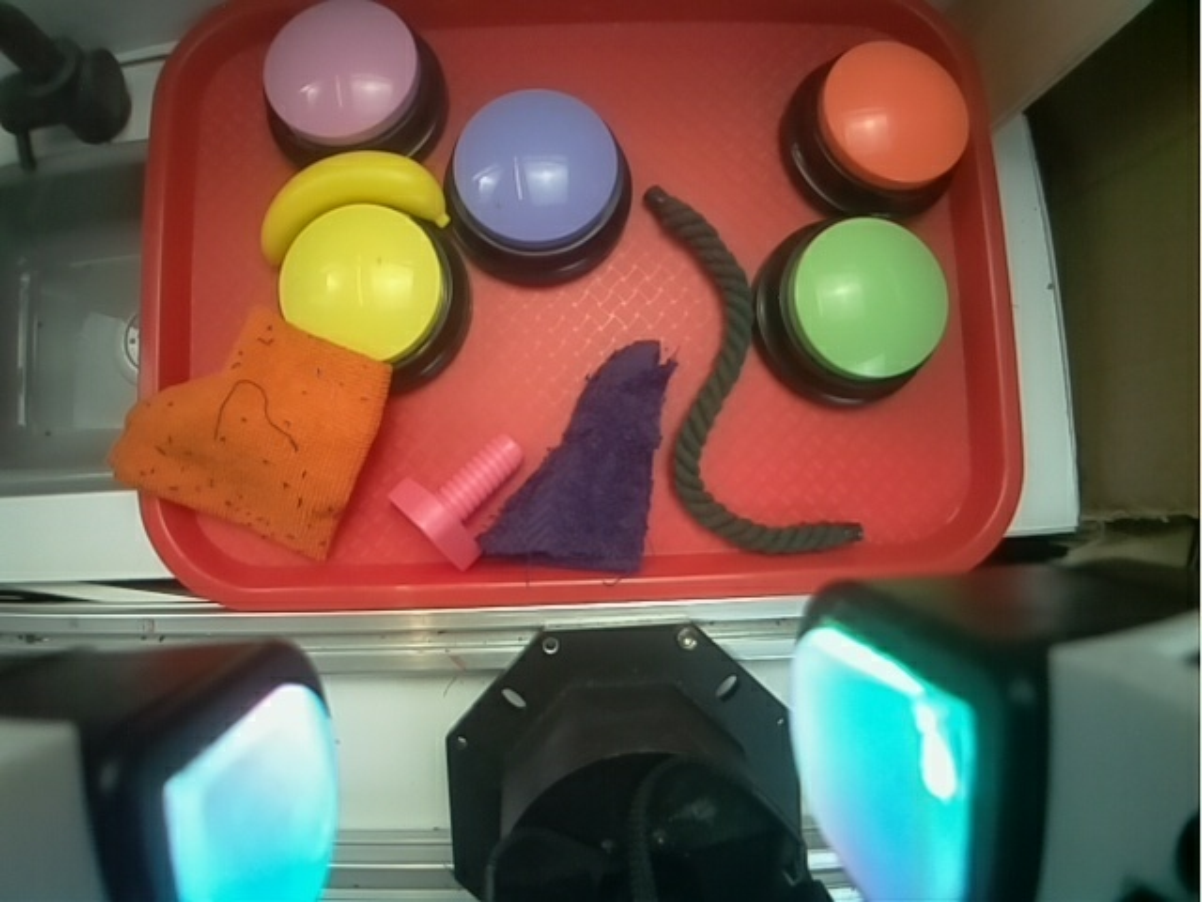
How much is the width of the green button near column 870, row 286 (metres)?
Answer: ~0.07 m
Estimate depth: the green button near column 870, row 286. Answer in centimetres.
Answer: ~26 cm
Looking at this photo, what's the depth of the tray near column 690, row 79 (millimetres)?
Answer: ~301 mm
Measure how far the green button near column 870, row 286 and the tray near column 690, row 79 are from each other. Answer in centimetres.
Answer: ~14 cm
